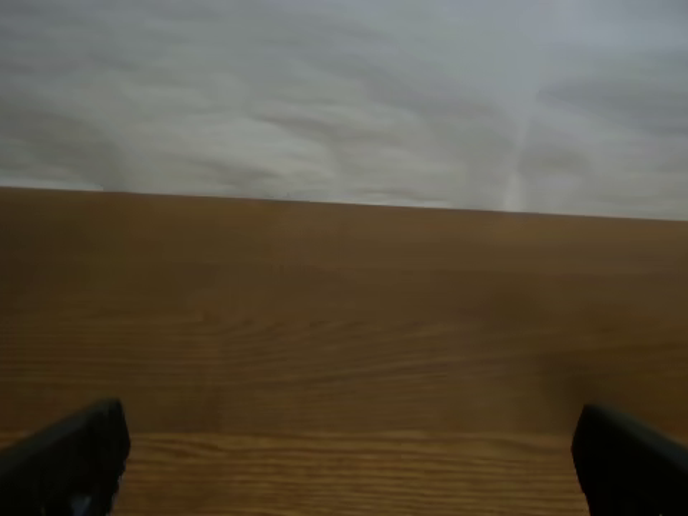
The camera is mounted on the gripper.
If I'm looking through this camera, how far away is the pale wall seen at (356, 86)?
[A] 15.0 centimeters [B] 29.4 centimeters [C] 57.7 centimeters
C
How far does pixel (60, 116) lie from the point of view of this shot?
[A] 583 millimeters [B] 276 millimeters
A
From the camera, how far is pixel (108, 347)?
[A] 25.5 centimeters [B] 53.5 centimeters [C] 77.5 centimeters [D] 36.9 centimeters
D
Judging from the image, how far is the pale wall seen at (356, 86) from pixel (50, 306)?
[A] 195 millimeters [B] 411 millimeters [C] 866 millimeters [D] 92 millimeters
B
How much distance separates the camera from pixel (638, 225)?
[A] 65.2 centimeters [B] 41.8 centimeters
A
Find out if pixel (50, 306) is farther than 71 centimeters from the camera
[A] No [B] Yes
A
